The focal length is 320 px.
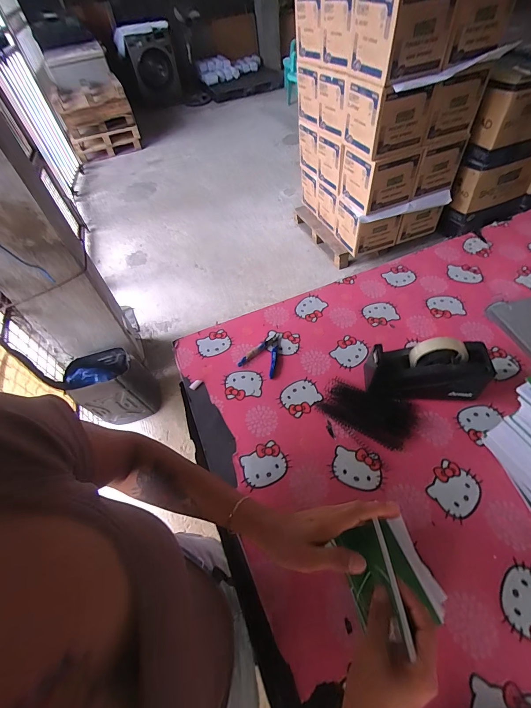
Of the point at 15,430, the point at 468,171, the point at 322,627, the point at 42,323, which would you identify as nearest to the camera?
the point at 15,430

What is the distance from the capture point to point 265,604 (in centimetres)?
47.2

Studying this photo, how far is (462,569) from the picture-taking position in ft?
1.529

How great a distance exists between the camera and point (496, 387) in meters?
0.640

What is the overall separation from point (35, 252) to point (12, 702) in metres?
1.411

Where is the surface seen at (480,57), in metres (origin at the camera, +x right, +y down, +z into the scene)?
(1.120, -1.542, 1.666)

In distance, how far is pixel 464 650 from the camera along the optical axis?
0.414 meters

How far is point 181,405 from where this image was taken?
68.26 inches

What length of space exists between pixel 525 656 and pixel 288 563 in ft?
1.118

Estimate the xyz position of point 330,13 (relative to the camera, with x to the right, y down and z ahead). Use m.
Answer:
(0.372, -1.937, 1.822)

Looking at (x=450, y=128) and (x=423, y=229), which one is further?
(x=423, y=229)

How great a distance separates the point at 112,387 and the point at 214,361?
2.996 feet

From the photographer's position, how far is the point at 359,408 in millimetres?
630

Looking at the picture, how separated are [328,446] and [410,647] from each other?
0.310 metres

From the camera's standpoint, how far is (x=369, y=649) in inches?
12.69

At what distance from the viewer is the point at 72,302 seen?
1.445 metres

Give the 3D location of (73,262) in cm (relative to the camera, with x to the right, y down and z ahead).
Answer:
(-78.7, -37.6, 131.6)

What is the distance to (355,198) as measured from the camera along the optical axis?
2081 millimetres

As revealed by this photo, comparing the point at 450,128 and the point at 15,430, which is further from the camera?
the point at 450,128

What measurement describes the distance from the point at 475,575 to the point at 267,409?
1.348 ft

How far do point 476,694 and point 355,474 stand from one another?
285 millimetres

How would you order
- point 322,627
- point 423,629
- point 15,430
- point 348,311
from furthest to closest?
point 348,311 > point 322,627 > point 423,629 > point 15,430

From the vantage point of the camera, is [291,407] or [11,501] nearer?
[11,501]
